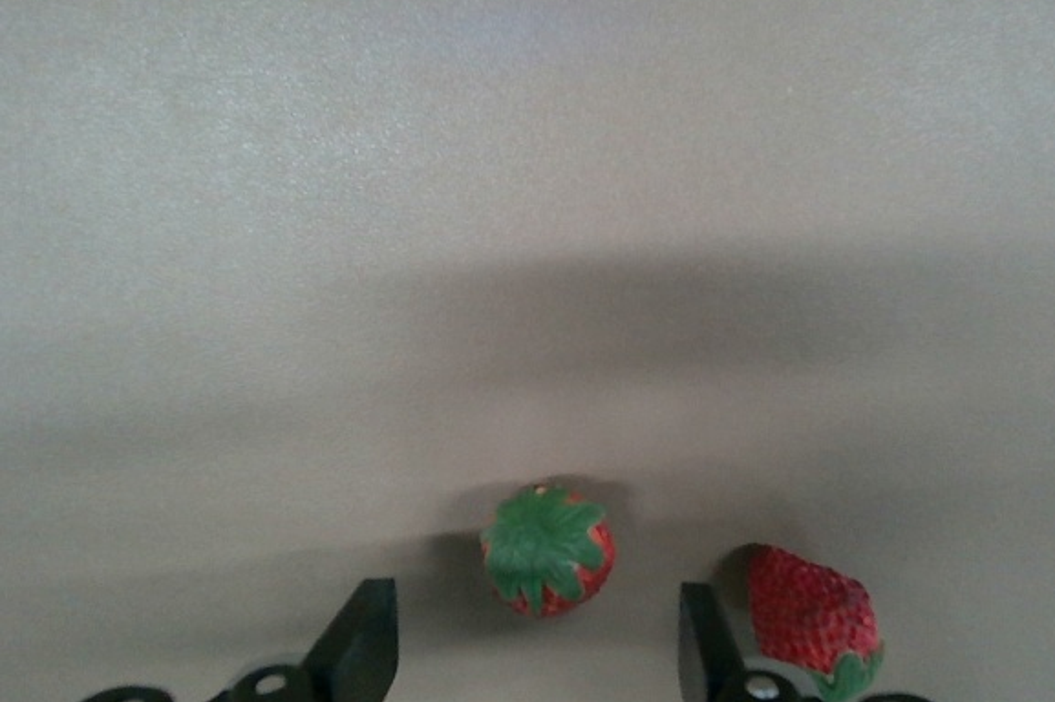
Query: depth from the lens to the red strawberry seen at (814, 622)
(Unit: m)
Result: It's about 0.168 m away.
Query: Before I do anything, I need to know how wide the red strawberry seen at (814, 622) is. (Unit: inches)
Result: That'd be about 1.0 in.
